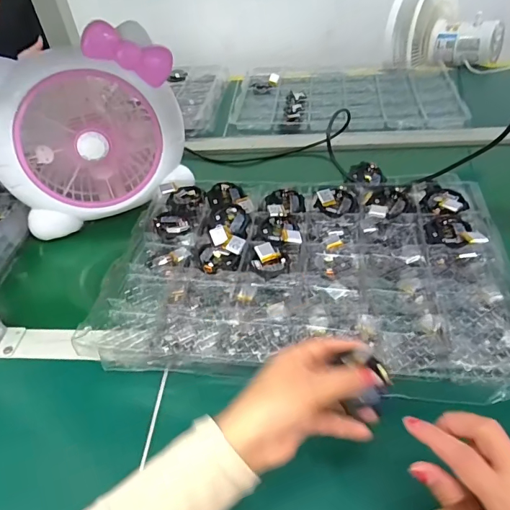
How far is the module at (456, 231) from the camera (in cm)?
49.9
